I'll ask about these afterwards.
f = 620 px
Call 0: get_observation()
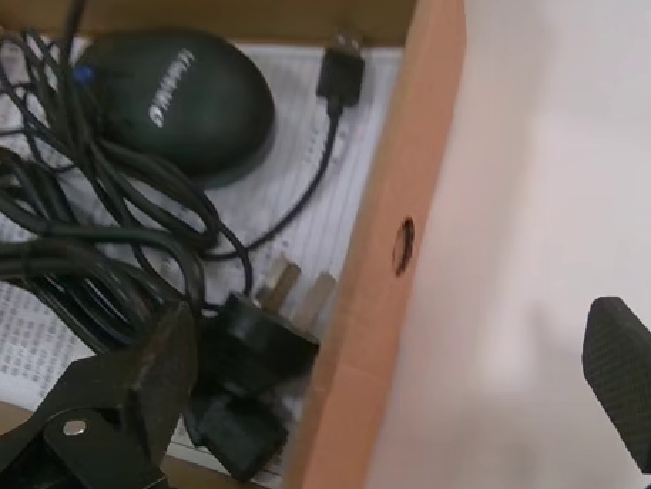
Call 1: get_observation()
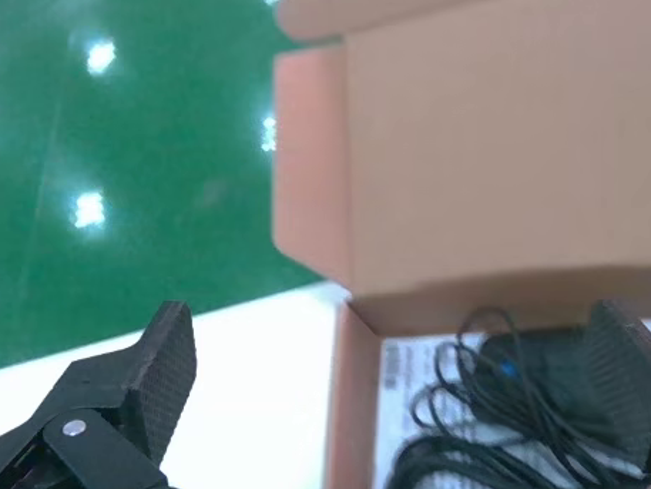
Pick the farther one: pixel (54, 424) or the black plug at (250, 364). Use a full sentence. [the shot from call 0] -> Of pixel (54, 424) and the black plug at (250, 364), the more distant from the viewpoint is the black plug at (250, 364).
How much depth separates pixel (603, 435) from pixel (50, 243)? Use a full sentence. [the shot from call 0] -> The offset in depth of pixel (50, 243) relative to pixel (603, 435) is 4.7 cm.
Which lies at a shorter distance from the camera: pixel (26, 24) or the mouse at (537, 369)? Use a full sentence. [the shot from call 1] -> Of the mouse at (537, 369) and pixel (26, 24), the one nearer the lens is the mouse at (537, 369).
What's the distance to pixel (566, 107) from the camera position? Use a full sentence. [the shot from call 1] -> Pixel (566, 107) sits 31.8 cm from the camera.
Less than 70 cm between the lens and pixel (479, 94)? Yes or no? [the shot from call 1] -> yes
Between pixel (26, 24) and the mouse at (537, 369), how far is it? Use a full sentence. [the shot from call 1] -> Going straight from the mouse at (537, 369) to pixel (26, 24) covers 66.9 cm.
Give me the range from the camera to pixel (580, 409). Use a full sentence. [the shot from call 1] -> Pixel (580, 409) sits 30.5 cm from the camera.
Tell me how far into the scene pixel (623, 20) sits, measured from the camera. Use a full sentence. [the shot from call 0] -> Relative to the camera, pixel (623, 20) sits at a depth of 21.7 cm.
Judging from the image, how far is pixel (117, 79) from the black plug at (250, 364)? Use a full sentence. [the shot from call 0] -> The Euclidean distance from pixel (117, 79) to the black plug at (250, 364) measures 12.5 cm.
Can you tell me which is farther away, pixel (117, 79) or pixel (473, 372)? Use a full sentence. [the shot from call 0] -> Between pixel (117, 79) and pixel (473, 372), the object deeper in the scene is pixel (117, 79).
